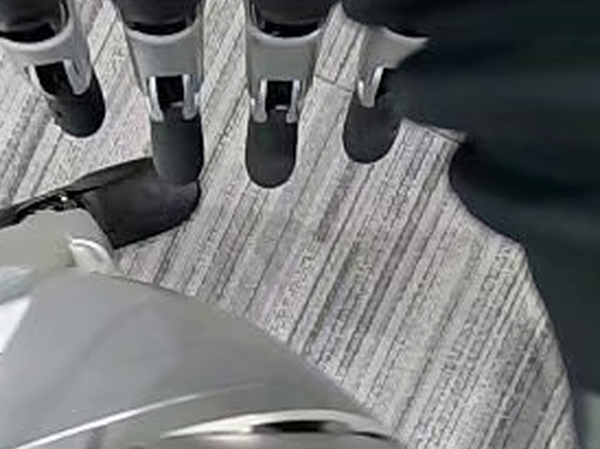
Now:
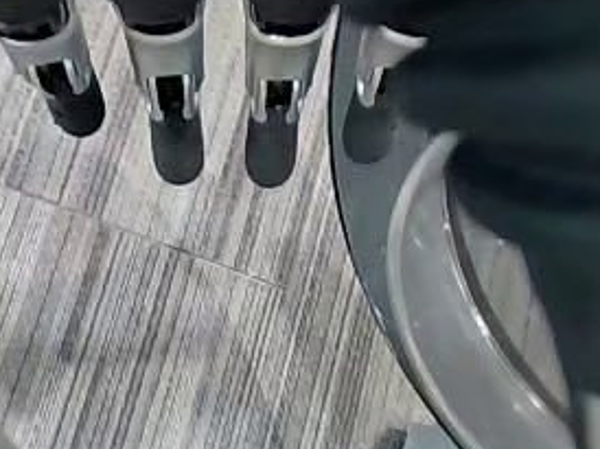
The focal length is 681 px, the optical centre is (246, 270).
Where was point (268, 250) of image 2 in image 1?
hidden
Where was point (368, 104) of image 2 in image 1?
on the gripper
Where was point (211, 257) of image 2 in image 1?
hidden
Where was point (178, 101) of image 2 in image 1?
on the gripper
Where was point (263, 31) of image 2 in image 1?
on the gripper
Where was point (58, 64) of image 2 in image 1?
on the gripper
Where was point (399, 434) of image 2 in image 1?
out of view
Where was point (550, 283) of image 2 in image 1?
on the gripper
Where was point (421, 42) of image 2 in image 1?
on the gripper
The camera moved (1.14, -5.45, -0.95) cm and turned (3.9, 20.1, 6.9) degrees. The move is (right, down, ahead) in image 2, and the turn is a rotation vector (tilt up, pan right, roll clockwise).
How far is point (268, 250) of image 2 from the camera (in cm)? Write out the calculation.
Same point in image 1: hidden, so can't triangulate
Depth ≈ 63.5 cm
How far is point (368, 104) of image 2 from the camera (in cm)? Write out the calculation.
Same point in image 1: it moves with the camera, so can't triangulate
Depth ≈ 15.0 cm
